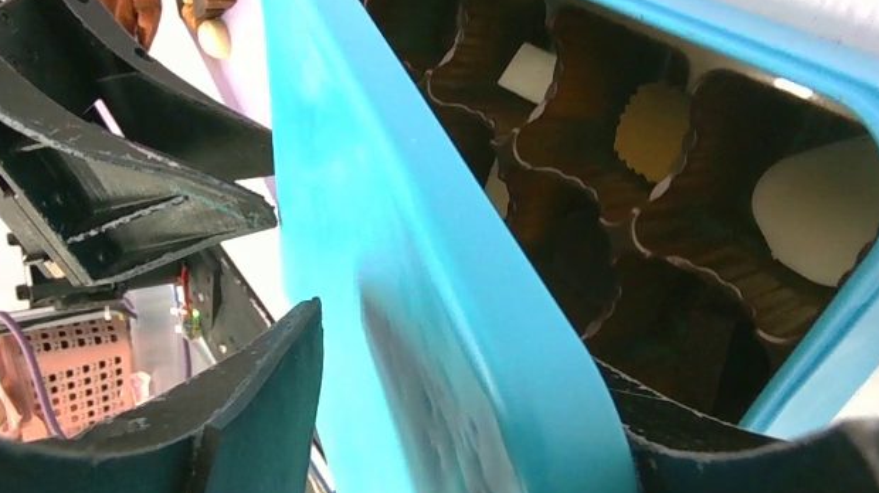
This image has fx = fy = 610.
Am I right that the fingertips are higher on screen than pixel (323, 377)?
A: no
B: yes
B

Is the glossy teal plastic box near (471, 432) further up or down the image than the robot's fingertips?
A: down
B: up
A

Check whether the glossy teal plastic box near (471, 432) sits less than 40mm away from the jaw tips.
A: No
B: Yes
A

